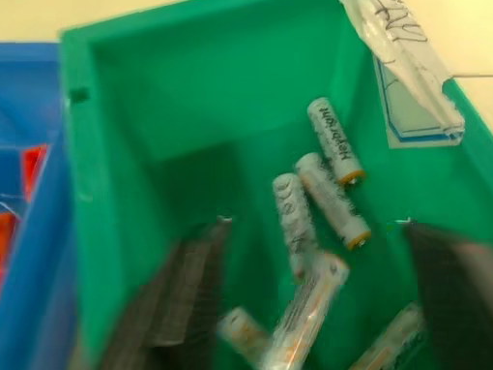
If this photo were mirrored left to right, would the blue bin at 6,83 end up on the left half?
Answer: no
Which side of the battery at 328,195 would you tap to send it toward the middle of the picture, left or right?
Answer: right
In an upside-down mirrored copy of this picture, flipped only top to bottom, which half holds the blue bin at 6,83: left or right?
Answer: left
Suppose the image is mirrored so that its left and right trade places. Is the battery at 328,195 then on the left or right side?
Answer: left
